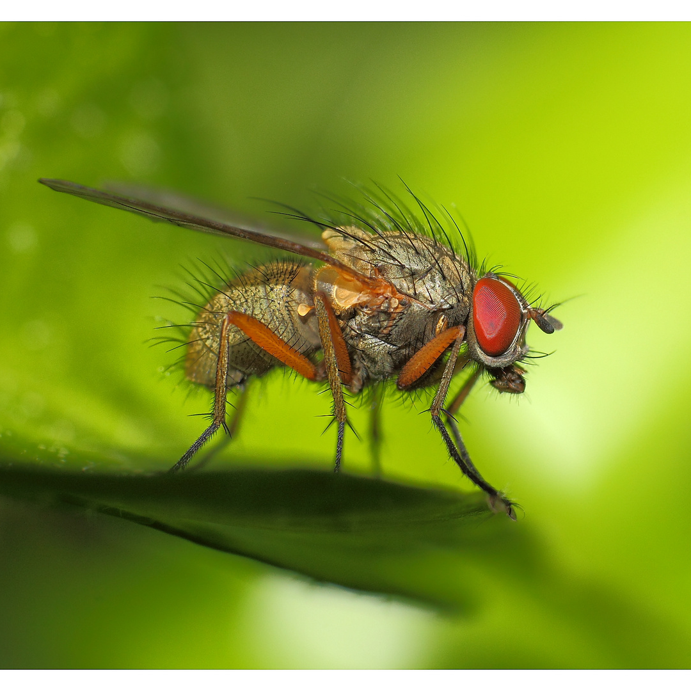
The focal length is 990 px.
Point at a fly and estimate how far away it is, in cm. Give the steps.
Location: (352, 317)
Endpoints: (44, 183), (523, 357)
Span in pixels = √((523 - 44)² + (357 - 183)²) = 510 px
Physical span ≈ 1.1 cm
Depth = focal length · physical span / span in pixels = 990 · 1.1 / 510 = 2.1 cm
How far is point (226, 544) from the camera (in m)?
0.015
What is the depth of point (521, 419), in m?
0.022
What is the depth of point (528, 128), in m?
0.024
